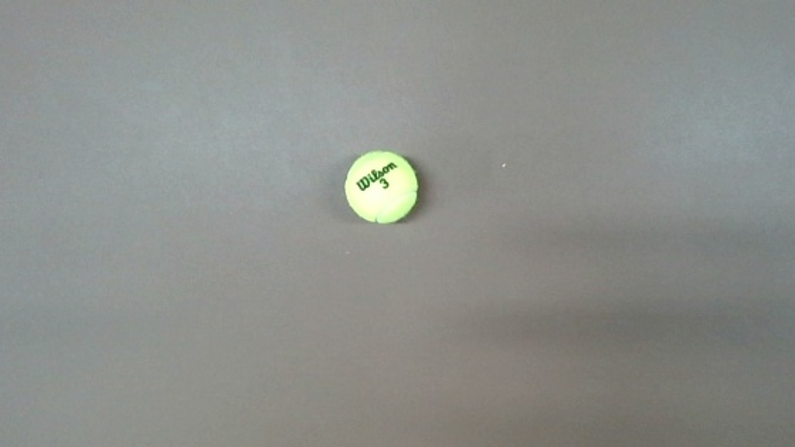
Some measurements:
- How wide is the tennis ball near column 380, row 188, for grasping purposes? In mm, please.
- 65 mm
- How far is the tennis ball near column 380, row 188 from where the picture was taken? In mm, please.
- 499 mm
